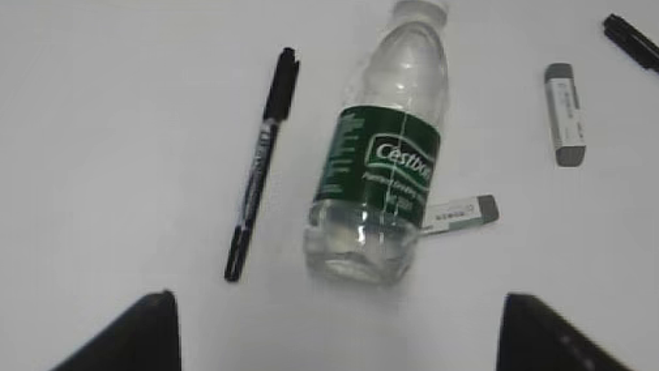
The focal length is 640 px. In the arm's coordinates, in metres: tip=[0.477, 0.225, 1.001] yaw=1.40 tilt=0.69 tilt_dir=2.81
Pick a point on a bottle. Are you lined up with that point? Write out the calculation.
Bottle: pixel (368, 207)
Spot straight below the gripper: (272, 358)
Offset right in the picture ~ 0.042 m
Offset up in the picture ~ 0.070 m
Picture right, in the arm's axes = (cos(yaw), sin(yaw)) = (cos(1.40), sin(1.40)) = (0.170, 0.985)
Picture up, in the arm's axes = (-sin(yaw), cos(yaw)) = (-0.985, 0.170)
Move = offset right * picture right + offset up * picture up = 0.042 * (0.170, 0.985) + 0.070 * (-0.985, 0.170) = (-0.062, 0.053) m
Target = tip + move = (0.477, 0.225) + (-0.062, 0.053) = (0.415, 0.278) m
Distance to move = sqrt((-0.062)**2 + 0.053**2) = 0.082 m
Lined up (within 0.02 m)? 0.082 >= 0.02, so no
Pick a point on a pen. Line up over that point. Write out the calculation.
Pen: pixel (278, 102)
Spot straight below the gripper: (272, 358)
Offset right in the picture ~ -0.001 m
Offset up in the picture ~ 0.142 m
Picture right, in the arm's axes = (cos(yaw), sin(yaw)) = (cos(1.40), sin(1.40)) = (0.170, 0.985)
Picture up, in the arm's axes = (-sin(yaw), cos(yaw)) = (-0.985, 0.170)
Move = offset right * picture right + offset up * picture up = -0.001 * (0.170, 0.985) + 0.142 * (-0.985, 0.170) = (-0.140, 0.023) m
Target = tip + move = (0.477, 0.225) + (-0.140, 0.023) = (0.337, 0.248) m
Distance to move = sqrt((-0.140)**2 + 0.023**2) = 0.142 m
Lined up before moving (within 0.02 m)? 0.142 >= 0.02, so no
